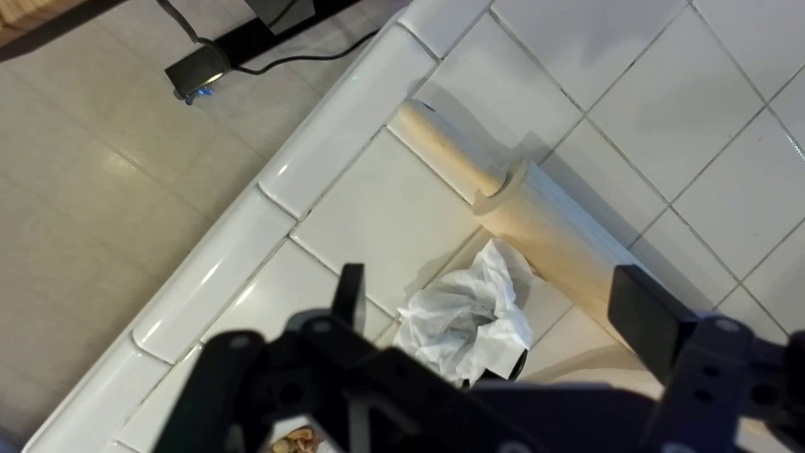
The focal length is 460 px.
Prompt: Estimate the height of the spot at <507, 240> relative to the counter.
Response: It's 4 centimetres up.

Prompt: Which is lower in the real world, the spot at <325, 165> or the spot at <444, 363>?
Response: It's the spot at <325, 165>.

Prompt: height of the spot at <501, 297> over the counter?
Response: Its height is 7 centimetres.

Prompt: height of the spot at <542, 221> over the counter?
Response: Its height is 5 centimetres.

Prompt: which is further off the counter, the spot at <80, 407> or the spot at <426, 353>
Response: It's the spot at <426, 353>.

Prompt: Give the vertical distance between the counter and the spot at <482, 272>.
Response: It's 5 centimetres up.

